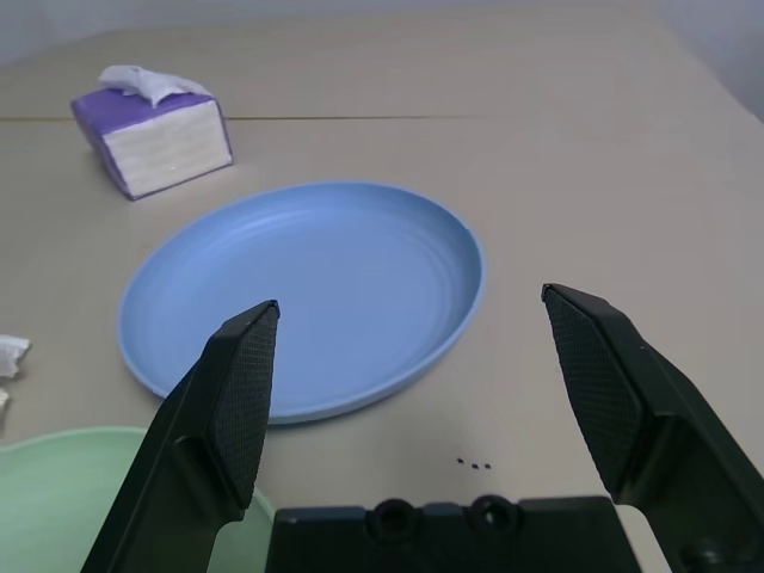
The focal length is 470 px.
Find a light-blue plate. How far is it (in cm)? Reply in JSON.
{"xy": [303, 299], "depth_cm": 27.5}
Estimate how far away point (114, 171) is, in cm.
37.6
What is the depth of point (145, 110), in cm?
36.3
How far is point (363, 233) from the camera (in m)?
0.315
